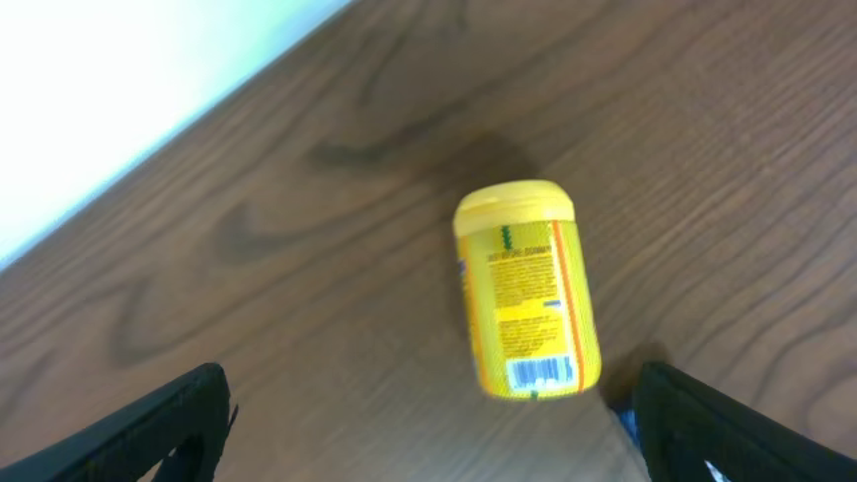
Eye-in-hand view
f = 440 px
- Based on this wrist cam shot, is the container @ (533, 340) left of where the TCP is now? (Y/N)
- N
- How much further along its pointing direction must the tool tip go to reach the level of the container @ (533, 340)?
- Approx. 7.5 centimeters.
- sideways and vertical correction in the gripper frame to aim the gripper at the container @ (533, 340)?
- 4.5 centimeters to the right, 4.2 centimeters down.
